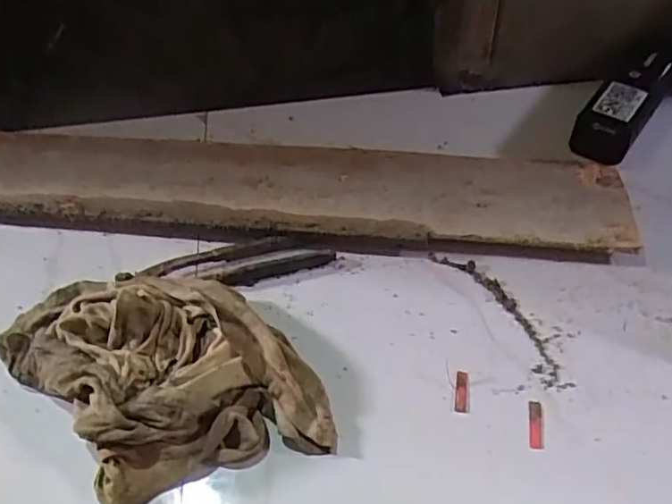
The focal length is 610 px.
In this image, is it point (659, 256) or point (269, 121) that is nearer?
point (659, 256)

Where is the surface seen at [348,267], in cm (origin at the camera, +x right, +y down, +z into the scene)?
(1.2, 1.6, 64.2)

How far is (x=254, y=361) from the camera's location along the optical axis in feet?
1.779

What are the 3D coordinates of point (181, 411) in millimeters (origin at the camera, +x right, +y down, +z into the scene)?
(-128, 132, 499)

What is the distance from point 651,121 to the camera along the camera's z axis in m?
0.701

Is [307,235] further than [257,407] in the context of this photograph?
Yes

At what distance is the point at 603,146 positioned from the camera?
69.6cm

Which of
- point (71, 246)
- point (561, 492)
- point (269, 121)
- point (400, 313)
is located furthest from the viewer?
point (269, 121)

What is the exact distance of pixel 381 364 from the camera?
568mm

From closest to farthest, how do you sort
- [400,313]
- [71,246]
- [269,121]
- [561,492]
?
1. [561,492]
2. [400,313]
3. [71,246]
4. [269,121]

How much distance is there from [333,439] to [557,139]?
45.9 cm

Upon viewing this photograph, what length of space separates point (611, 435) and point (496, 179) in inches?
11.70

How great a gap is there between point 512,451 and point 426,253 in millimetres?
216

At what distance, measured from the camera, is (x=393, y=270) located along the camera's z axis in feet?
2.085

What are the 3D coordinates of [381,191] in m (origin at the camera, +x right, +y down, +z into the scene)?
(0.051, -0.068, 0.692)

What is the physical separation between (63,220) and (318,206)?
29.4cm

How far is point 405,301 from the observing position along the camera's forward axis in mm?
610

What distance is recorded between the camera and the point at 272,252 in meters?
0.652

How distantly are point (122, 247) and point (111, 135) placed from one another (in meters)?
0.188

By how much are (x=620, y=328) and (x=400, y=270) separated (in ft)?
0.696

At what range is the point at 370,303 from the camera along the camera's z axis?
0.613 m

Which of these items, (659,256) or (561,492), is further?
(659,256)

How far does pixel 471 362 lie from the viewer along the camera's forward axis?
1.852ft
